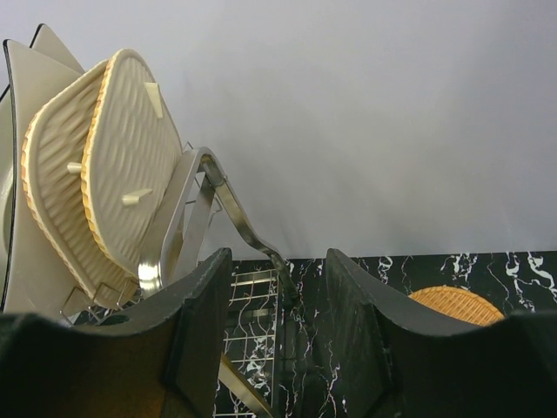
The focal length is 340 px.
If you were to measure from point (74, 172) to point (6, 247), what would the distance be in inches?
2.88

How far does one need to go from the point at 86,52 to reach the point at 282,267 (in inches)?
18.00

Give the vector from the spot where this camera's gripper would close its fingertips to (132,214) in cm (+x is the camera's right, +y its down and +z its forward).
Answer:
(-11.3, -1.8, 11.1)

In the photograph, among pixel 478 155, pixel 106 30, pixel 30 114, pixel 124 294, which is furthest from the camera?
pixel 478 155

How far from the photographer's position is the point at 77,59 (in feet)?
1.632

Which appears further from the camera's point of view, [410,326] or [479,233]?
[479,233]

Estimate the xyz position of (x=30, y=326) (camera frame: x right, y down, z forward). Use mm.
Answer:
(-27, 12, 36)

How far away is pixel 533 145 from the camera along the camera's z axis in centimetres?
47.0

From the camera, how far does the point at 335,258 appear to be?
0.428ft

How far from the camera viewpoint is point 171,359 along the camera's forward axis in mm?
70

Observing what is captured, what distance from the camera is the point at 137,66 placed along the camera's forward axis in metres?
0.299

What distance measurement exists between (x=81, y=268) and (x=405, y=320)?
0.862 ft

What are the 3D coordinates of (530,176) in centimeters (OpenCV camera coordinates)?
(37.2, -5.4, 50.4)

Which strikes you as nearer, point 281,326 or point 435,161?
point 435,161

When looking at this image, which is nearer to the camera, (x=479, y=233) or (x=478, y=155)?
(x=478, y=155)

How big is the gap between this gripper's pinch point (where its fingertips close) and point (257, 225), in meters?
0.555

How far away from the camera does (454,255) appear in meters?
0.652

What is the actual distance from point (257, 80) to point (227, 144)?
127mm

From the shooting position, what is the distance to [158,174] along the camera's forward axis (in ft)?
0.991

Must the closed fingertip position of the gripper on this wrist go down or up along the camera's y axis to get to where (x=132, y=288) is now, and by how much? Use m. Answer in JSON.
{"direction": "down", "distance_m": 0.049}

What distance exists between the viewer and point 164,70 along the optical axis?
1.600 ft

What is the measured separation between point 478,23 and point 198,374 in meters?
0.456

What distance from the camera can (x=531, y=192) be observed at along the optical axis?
526mm

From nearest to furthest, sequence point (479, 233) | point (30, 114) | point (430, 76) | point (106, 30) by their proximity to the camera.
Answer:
point (30, 114) < point (430, 76) < point (106, 30) < point (479, 233)

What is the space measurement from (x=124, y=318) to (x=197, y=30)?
0.454 metres

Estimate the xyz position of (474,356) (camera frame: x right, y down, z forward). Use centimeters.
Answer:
(2.4, 1.8, 4.2)

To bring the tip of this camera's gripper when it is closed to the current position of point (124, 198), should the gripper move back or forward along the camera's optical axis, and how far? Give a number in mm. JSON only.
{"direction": "forward", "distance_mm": 101}
